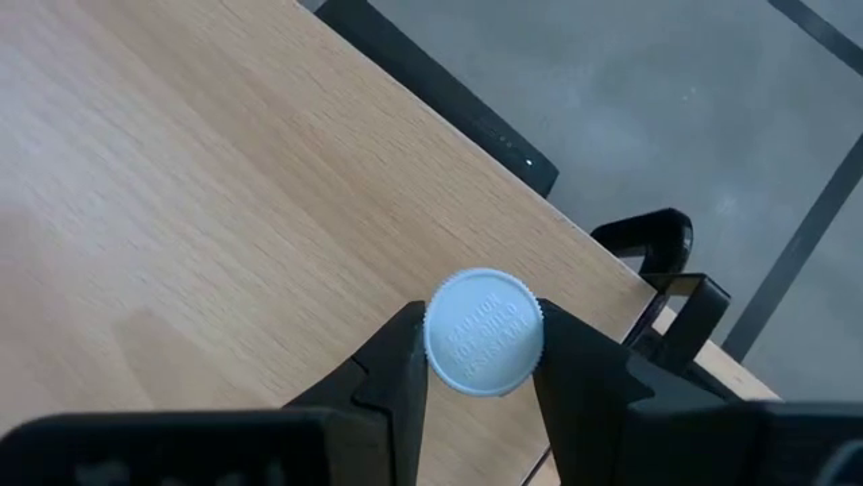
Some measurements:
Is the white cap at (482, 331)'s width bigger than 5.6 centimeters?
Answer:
nope
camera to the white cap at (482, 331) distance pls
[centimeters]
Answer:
9.0 centimeters
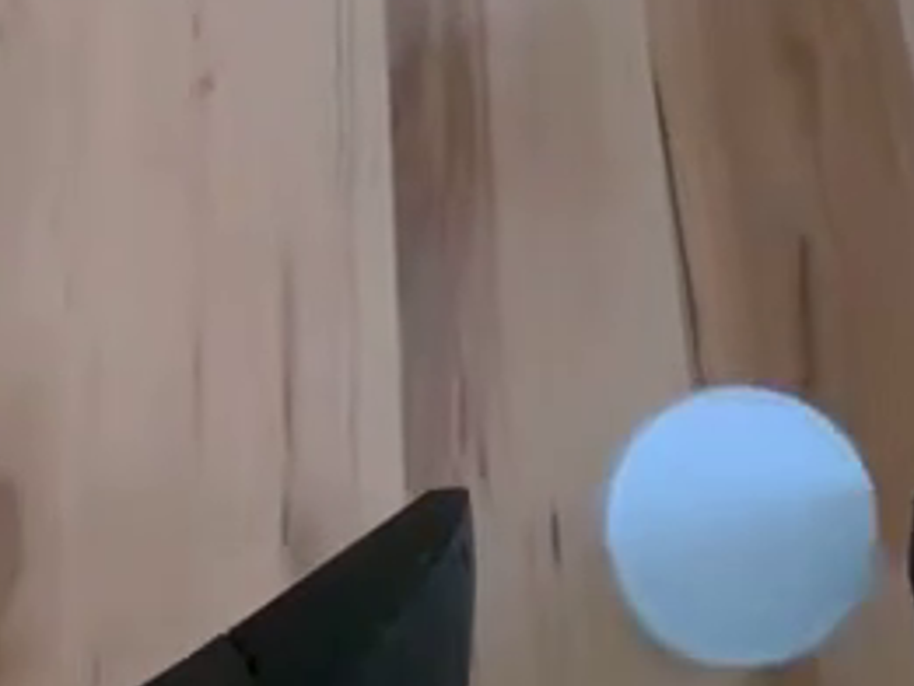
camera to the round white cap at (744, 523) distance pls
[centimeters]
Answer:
10.7 centimeters
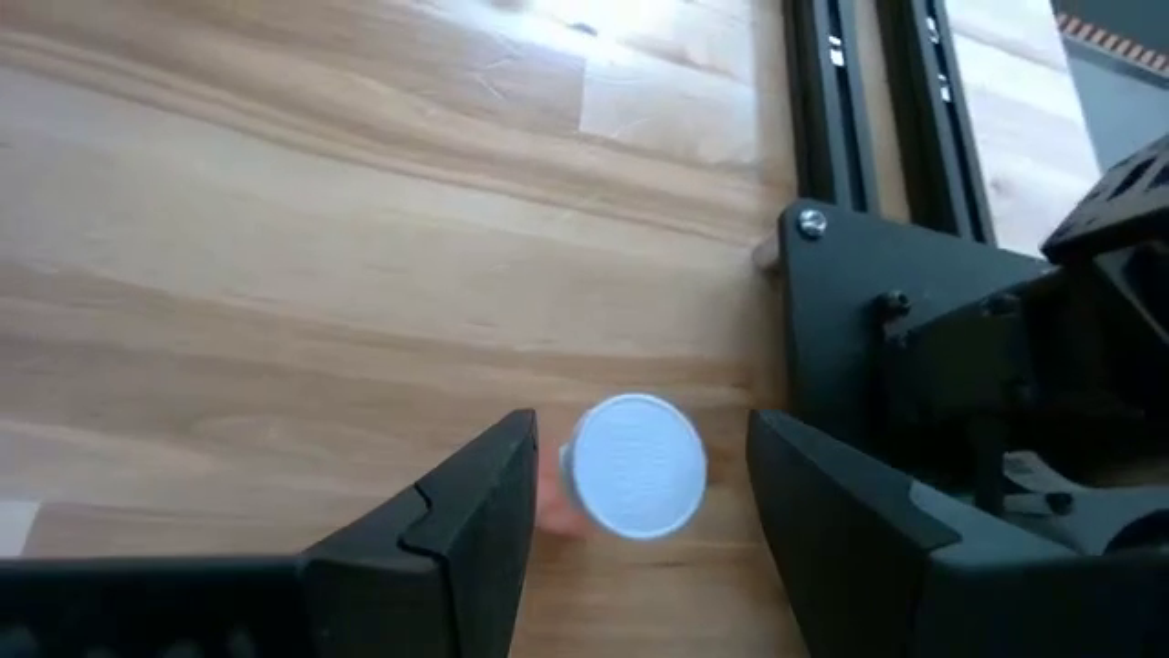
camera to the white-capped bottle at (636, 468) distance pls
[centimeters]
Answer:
10.9 centimeters
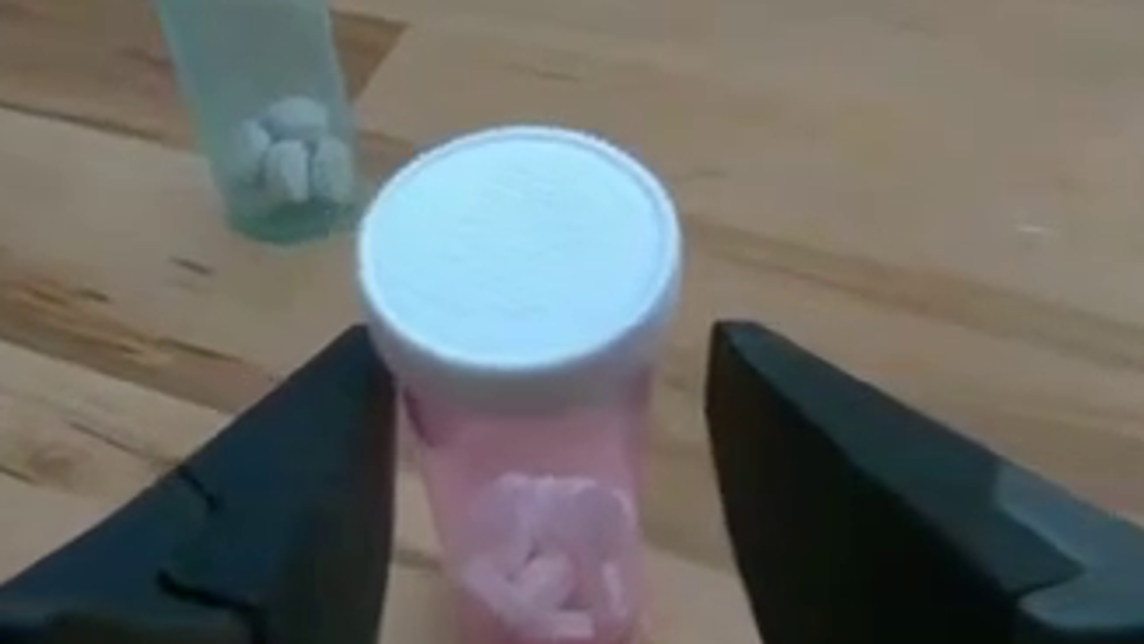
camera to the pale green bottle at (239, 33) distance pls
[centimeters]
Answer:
15.0 centimeters
